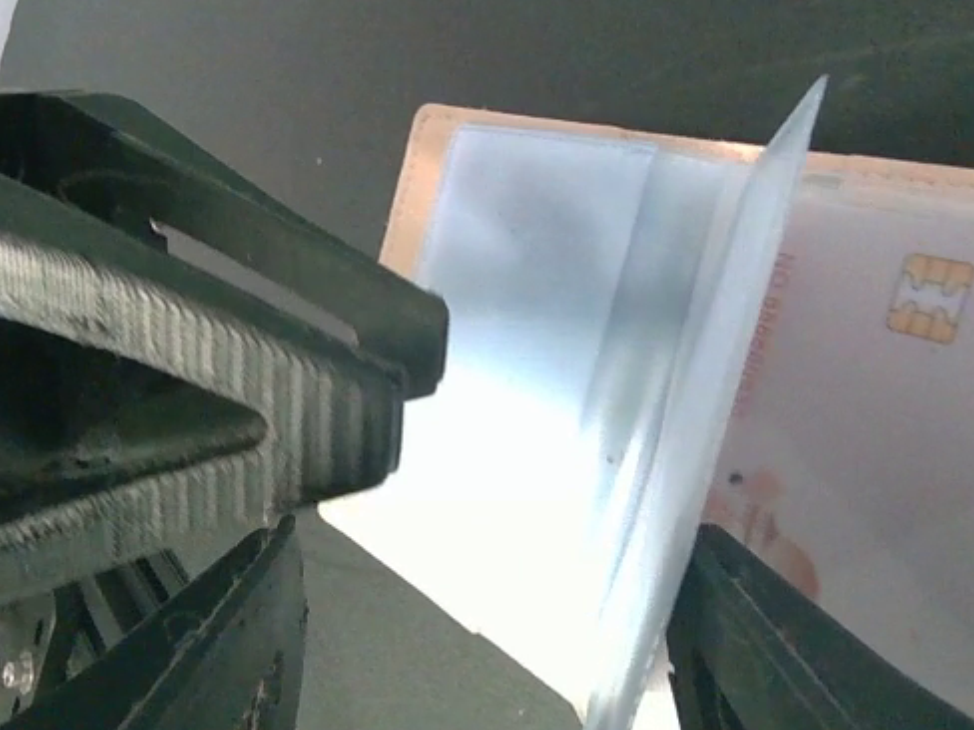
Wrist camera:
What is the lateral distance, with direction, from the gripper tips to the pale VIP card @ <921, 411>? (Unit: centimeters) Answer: right by 5.9 cm
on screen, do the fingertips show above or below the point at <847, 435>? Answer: below
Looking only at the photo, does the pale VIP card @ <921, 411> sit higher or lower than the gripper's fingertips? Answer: higher
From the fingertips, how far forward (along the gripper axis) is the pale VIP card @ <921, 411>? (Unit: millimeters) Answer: approx. 17 mm
